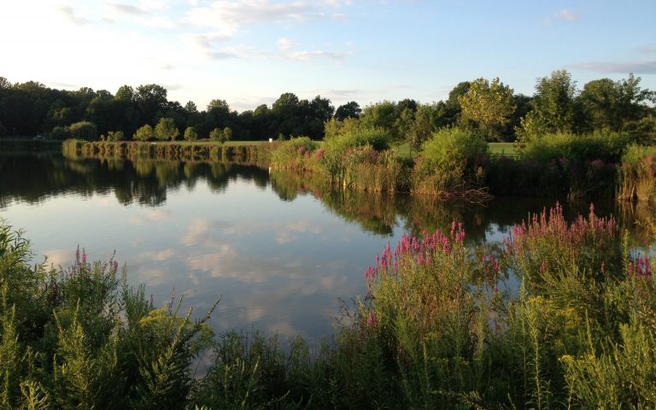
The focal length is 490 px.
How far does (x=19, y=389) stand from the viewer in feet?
11.3

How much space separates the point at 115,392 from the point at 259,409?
0.98m

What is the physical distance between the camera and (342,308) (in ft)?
25.5

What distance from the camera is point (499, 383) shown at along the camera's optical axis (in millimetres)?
3939

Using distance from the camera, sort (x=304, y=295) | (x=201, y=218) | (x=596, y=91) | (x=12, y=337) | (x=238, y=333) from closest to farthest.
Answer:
1. (x=12, y=337)
2. (x=238, y=333)
3. (x=304, y=295)
4. (x=201, y=218)
5. (x=596, y=91)

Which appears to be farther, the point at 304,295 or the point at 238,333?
the point at 304,295

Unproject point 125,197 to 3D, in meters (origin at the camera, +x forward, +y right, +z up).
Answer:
(21.50, -8.79, 0.32)

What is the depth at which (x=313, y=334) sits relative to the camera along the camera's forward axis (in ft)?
22.2

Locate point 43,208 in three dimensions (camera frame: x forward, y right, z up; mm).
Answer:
(17859, -10267, -139)

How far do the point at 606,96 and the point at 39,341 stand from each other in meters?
36.0

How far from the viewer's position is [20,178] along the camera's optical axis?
1150 inches

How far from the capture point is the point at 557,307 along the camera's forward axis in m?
5.52

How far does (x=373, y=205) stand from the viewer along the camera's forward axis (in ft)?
65.8

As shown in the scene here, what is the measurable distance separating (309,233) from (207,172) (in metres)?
24.2

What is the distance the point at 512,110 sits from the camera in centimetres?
3591

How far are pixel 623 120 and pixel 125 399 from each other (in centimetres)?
3602

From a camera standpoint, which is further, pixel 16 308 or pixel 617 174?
pixel 617 174

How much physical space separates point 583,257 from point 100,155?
6547 centimetres

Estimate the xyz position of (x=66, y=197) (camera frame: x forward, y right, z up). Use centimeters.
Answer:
(2103, -1115, 31)

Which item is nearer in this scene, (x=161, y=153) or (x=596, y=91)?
(x=596, y=91)

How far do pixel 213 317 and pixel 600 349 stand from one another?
5.11 meters

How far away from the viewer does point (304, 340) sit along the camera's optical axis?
6.16 m

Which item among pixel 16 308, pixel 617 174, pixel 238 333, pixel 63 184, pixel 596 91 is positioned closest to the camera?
pixel 16 308
